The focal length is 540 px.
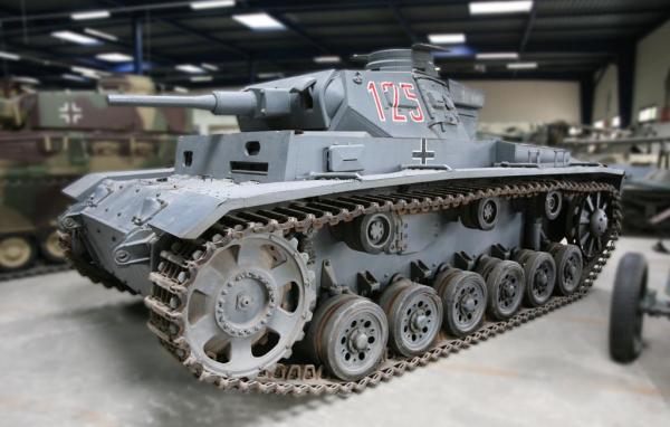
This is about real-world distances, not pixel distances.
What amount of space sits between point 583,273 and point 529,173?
244cm

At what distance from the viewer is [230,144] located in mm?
5344

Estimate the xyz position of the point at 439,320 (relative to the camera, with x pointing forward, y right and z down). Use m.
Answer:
(5.18, 1.00, 1.02)

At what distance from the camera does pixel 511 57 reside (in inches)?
852

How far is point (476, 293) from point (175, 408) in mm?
3120

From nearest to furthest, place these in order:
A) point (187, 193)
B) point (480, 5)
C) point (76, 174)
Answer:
1. point (187, 193)
2. point (76, 174)
3. point (480, 5)

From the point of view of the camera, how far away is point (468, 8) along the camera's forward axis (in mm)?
15773

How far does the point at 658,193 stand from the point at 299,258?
35.0 ft

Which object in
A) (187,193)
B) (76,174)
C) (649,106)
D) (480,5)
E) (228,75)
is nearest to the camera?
(187,193)

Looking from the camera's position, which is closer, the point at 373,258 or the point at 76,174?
the point at 373,258

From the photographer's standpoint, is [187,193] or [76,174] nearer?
[187,193]

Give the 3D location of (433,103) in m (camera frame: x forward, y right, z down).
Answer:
(6.04, 1.10, -1.22)

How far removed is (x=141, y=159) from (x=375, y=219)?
21.3ft

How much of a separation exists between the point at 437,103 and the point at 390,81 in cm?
63

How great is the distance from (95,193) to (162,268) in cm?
269

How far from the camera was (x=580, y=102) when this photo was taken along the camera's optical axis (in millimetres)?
27297

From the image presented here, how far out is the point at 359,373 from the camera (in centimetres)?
444

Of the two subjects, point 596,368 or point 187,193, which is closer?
point 187,193

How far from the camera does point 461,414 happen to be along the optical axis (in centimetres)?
404

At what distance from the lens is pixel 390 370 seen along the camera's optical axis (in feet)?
15.2

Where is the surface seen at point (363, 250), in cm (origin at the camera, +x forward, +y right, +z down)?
(475, 25, 33)

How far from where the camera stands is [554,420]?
393 centimetres

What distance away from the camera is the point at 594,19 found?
16.9 metres
